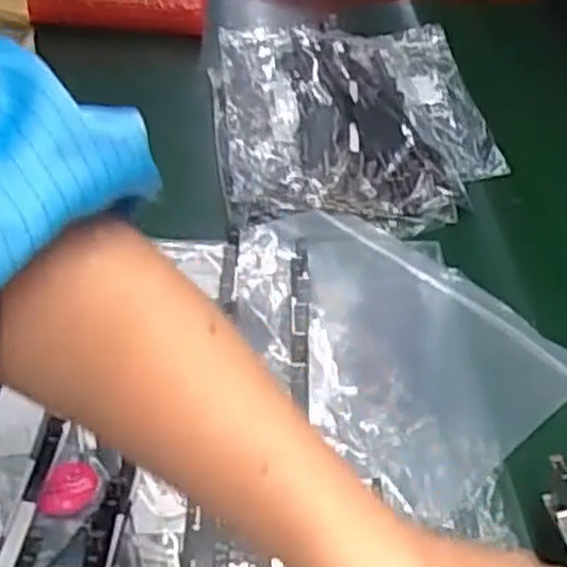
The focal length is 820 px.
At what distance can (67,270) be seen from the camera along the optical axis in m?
0.22

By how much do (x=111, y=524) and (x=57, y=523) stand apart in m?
0.03

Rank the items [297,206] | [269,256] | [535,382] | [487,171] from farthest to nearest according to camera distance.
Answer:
[487,171], [297,206], [269,256], [535,382]

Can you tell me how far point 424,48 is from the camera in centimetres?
72.5

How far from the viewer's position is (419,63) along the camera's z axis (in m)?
0.71

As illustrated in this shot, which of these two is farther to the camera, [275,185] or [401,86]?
[401,86]

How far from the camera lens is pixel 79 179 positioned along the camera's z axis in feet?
0.66

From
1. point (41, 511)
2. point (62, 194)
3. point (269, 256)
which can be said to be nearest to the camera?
point (62, 194)

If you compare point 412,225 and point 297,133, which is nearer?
point 412,225

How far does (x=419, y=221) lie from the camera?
1.703 ft

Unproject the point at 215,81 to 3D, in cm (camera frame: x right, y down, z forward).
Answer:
(-5.3, -16.1, 65.3)

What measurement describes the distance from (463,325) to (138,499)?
0.19 meters

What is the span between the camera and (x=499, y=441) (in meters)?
0.38

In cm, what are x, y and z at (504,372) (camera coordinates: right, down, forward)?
(11.1, 4.4, 40.7)

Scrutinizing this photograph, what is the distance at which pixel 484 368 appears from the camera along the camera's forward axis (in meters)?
0.41

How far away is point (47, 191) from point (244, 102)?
43.7 cm

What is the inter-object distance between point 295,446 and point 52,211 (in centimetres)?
8.3

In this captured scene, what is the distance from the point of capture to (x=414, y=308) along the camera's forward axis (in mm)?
445

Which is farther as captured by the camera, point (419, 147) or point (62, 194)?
point (419, 147)

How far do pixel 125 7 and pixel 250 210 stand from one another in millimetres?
328

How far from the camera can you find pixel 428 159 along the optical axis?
576mm

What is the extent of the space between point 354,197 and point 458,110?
16.5cm

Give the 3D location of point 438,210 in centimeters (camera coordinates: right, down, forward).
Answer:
(10.1, -4.8, 52.3)
